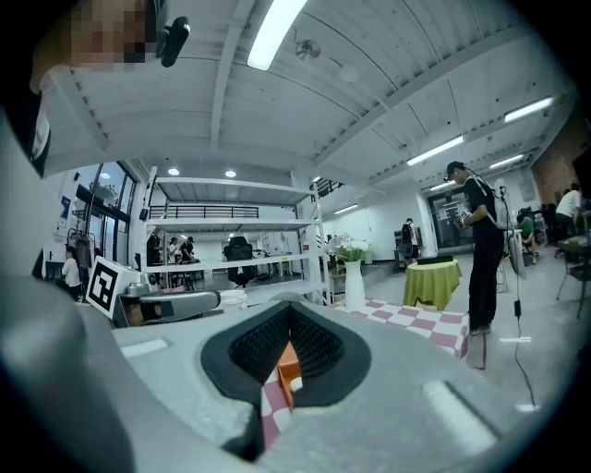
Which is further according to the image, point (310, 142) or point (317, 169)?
point (317, 169)

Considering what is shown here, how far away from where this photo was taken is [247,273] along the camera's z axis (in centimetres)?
247.4

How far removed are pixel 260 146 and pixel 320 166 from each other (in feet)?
4.289

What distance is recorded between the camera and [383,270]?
3491 millimetres

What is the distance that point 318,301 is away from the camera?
1.868 m

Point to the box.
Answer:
[288, 365]

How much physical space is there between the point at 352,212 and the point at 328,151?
10.969 ft

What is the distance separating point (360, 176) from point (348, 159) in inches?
37.62

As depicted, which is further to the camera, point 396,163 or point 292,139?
point 396,163

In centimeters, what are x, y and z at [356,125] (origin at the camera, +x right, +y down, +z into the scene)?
(98.7, -167.1, 172.8)

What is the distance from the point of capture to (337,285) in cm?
187.0

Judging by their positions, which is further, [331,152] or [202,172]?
[202,172]

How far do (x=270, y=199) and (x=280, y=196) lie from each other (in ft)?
0.585

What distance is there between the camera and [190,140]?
1657 millimetres

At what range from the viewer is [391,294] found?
7.573 ft

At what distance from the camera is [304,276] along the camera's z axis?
2177 mm

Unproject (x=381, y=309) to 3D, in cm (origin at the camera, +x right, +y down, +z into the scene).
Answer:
(40.5, 35.0, 52.7)

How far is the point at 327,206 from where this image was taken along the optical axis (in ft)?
17.943
